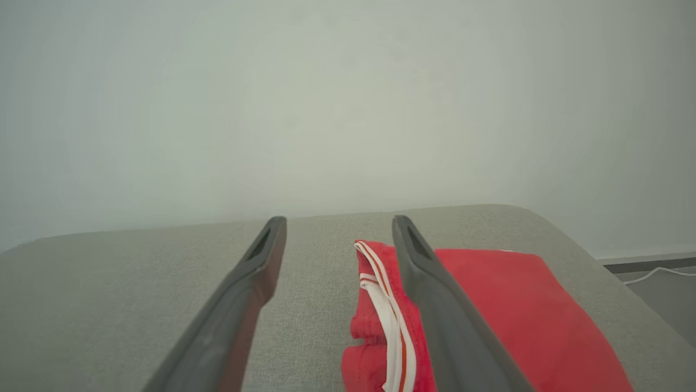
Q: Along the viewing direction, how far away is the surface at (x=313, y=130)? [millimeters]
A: about 564 millimeters
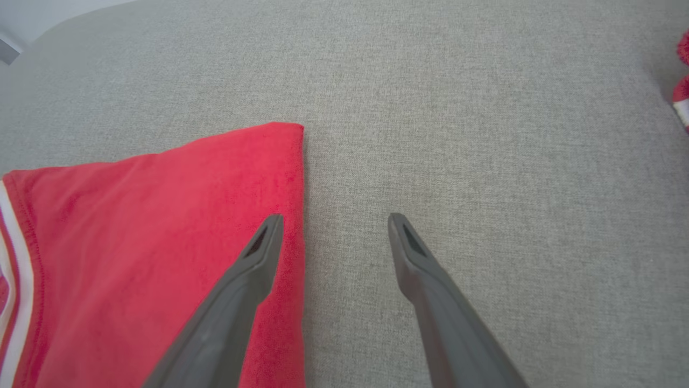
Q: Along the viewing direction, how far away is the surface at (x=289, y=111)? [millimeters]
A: about 182 millimeters
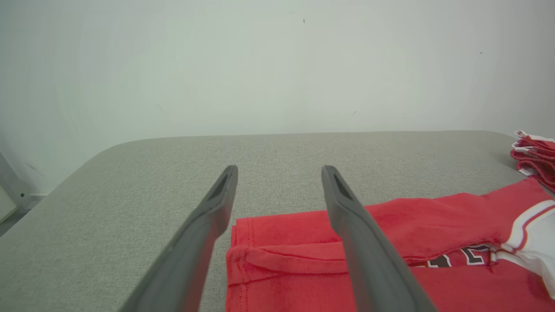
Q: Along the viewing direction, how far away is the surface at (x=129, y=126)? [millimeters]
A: about 619 millimeters
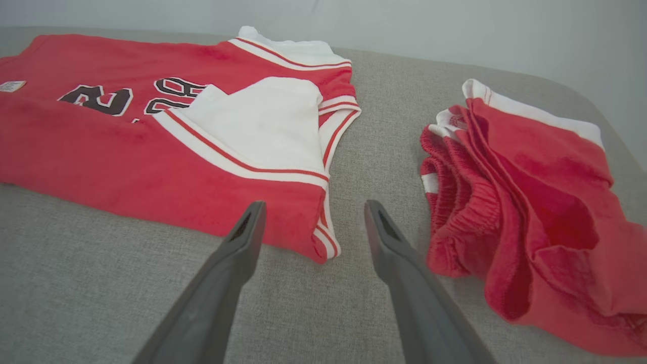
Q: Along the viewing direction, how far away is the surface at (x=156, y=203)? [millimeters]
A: about 172 millimeters
